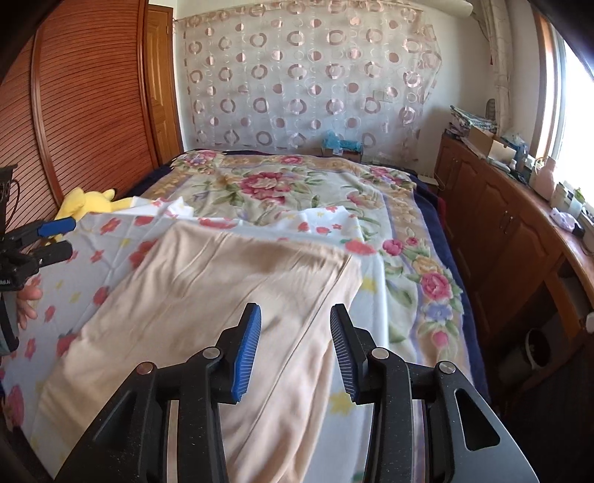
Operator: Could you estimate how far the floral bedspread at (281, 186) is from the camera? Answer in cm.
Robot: 102.2
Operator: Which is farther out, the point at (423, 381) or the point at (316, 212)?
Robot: point at (316, 212)
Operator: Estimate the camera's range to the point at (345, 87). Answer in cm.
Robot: 143.5
